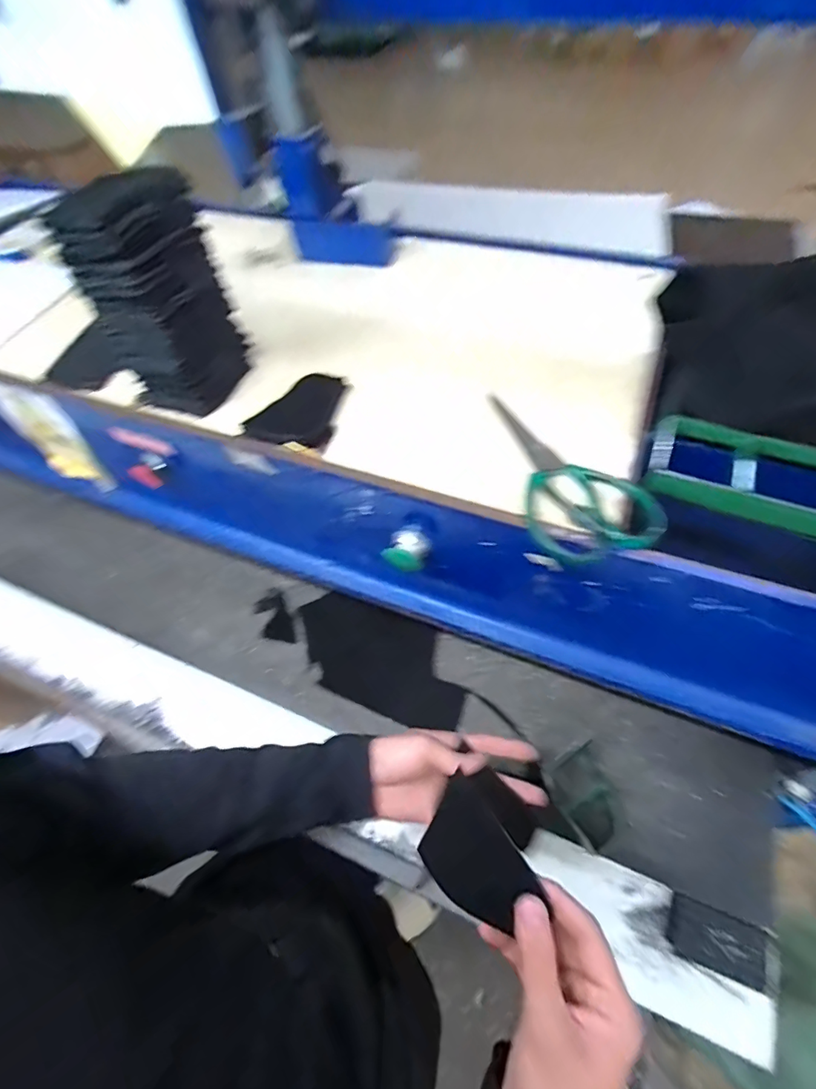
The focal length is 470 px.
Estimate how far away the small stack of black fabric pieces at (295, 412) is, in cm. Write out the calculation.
Edges: (242, 434), (347, 385)
Real size ≈ 11.7 cm
Apparent size = √((347 − 242)² + (434 − 385)²) = 116 px
Distance from the camera = focal length × real size / apparent size = 470 × 11.7 / 116 = 47.4 cm
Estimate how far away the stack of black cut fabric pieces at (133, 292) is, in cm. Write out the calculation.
Edges: (102, 176), (218, 408)
Real size ≈ 24.1 cm
Apparent size = √((218 − 102)² + (408 − 176)²) = 259 px
Distance from the camera = focal length × real size / apparent size = 470 × 24.1 / 259 = 43.7 cm
